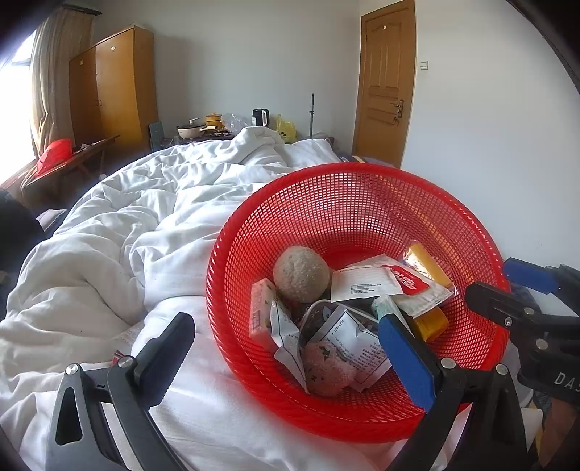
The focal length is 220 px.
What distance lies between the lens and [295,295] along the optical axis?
9.35 inches

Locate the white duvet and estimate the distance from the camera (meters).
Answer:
[127, 232], 0.414 meters

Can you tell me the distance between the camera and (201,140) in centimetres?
171.5

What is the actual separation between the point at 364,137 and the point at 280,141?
182.0 cm

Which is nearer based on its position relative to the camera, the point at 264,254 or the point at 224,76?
the point at 264,254

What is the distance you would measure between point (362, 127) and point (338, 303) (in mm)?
2649

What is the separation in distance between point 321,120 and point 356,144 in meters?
0.53

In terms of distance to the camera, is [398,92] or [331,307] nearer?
[331,307]

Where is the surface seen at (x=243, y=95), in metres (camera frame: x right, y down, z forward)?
(-0.458, -1.664, 1.950)

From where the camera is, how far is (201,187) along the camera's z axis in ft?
1.81

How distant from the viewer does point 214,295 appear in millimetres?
192

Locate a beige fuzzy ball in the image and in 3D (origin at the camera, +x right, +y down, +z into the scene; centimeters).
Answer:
[302, 274], at (1.6, 2.5, 23.1)

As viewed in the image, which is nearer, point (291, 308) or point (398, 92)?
point (291, 308)

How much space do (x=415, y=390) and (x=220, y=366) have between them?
168mm

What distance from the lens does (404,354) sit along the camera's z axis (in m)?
0.08

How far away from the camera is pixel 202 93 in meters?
1.84

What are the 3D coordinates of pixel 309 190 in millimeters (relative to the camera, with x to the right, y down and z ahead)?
(33, -86, 310)

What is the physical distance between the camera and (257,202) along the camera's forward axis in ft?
0.89

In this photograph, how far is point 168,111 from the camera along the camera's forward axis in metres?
1.88
